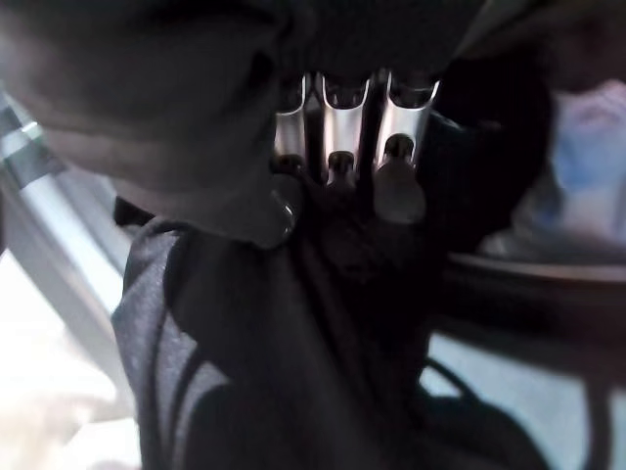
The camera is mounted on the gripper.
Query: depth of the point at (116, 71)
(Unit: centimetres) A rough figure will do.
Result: The camera is 4 centimetres from the point at (116, 71).
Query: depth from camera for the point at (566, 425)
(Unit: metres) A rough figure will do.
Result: Roughly 0.11 metres.
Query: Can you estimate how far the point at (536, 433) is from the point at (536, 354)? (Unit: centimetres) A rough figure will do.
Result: Around 3 centimetres.
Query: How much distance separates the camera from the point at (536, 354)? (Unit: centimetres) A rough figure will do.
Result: Its depth is about 12 centimetres.
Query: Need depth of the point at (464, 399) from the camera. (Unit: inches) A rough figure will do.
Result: That's 5 inches.
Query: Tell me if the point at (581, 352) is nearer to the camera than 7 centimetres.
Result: no
